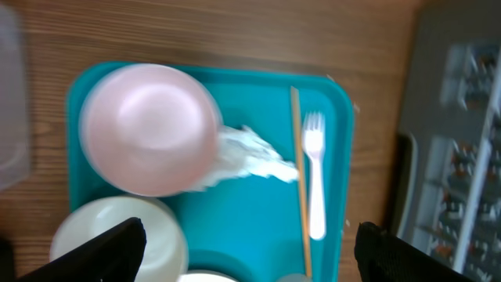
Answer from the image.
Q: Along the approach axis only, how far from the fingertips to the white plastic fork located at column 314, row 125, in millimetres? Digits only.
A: 207
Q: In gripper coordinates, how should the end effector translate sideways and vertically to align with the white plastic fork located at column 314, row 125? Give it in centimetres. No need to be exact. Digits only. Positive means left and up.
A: -7, -4
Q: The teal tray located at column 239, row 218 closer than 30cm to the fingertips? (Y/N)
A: Y
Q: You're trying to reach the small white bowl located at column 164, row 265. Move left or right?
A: left
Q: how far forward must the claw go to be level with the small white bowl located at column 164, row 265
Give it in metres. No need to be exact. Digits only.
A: 0.12
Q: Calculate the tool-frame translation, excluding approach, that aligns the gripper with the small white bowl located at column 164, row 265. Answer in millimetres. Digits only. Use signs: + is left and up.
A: 97, -176
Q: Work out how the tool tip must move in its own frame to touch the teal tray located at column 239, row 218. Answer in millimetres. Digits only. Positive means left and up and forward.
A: 14, -144, 163
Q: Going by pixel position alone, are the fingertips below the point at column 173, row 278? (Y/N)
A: N
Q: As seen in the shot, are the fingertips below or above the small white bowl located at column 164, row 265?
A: above
